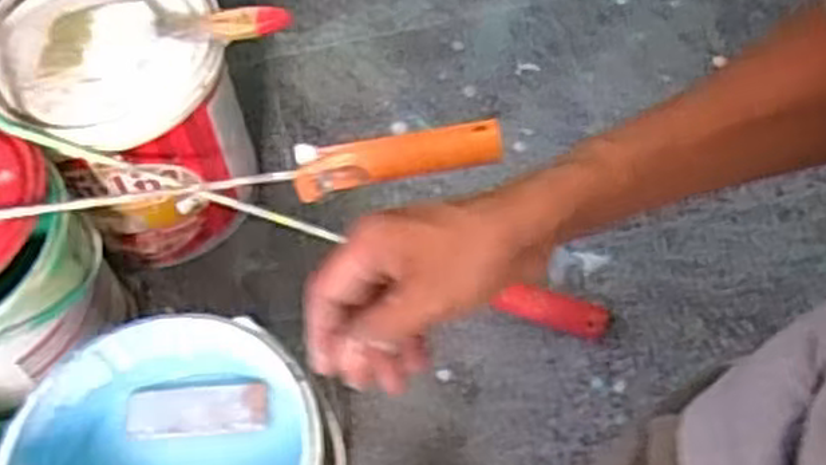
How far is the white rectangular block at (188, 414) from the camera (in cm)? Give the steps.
Opposite edges: (126, 415), (268, 405)
Physical size ≈ 9.7 cm
Apparent size = √((268 − 126)² + (415 − 405)²) = 142 px
Focal length ≈ 940 px
Depth = focal length × physical size / apparent size = 940 × 9.7 / 142 = 64.2 cm
